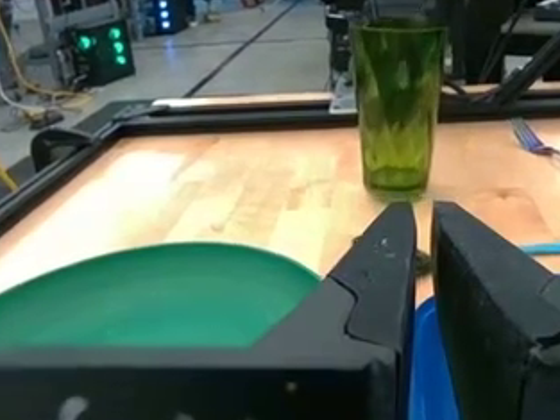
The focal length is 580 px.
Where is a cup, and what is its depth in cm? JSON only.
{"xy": [396, 43], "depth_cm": 49.8}
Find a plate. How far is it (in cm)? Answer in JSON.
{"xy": [170, 294], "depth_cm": 41.1}
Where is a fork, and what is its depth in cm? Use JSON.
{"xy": [525, 133], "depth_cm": 70.4}
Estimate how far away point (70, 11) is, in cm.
477.1
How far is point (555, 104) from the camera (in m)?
0.760
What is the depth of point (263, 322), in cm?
38.5
